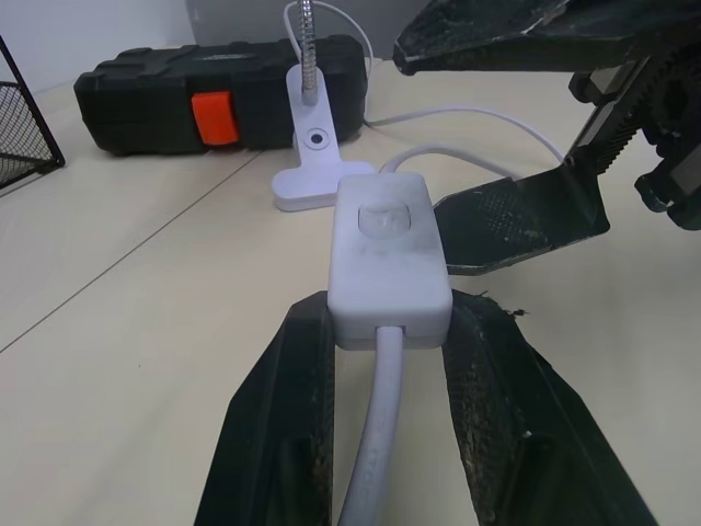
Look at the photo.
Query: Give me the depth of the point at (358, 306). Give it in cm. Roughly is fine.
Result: ~9cm
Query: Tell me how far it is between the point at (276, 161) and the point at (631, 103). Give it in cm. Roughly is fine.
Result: ~27cm
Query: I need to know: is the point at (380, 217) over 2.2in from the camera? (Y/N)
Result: Y
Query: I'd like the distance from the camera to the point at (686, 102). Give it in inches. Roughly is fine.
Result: ~4in
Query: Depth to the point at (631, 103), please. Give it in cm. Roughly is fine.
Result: ~13cm
